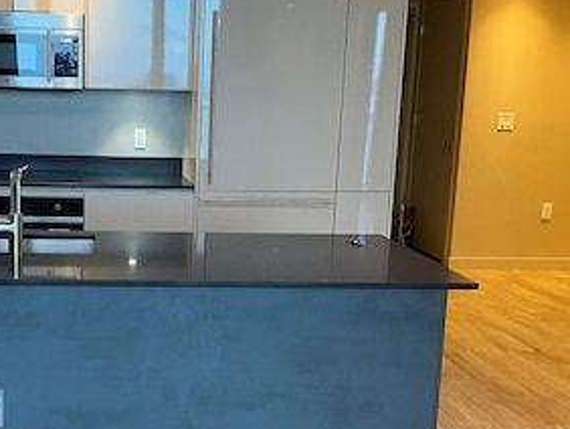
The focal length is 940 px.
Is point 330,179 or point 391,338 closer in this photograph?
point 391,338

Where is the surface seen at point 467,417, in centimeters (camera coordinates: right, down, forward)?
(80, 90, 424)

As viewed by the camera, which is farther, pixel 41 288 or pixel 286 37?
pixel 286 37

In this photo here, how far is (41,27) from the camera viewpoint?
15.4 ft

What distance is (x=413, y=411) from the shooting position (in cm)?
293

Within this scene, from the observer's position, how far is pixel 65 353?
2.64 m

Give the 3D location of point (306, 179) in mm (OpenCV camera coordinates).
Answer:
(100, -176, 4852)

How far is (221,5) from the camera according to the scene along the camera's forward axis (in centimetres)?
464

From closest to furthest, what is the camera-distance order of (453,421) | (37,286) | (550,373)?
(37,286), (453,421), (550,373)

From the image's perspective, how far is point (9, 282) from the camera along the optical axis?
2498 mm

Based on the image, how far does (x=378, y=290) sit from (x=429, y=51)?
5377 millimetres

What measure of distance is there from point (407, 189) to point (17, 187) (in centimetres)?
580

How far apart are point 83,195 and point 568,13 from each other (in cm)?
433

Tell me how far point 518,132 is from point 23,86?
411cm

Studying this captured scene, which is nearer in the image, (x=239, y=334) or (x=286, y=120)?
(x=239, y=334)

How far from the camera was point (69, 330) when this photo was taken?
8.64ft

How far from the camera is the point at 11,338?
2.60 meters

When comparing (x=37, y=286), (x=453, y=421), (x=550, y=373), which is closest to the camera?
(x=37, y=286)

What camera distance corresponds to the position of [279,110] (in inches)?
188

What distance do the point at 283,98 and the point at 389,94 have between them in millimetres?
548

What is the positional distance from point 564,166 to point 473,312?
192 centimetres

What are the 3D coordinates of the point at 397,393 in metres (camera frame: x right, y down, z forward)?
(0.34, 0.55, 2.91)

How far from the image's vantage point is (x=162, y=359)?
272 cm
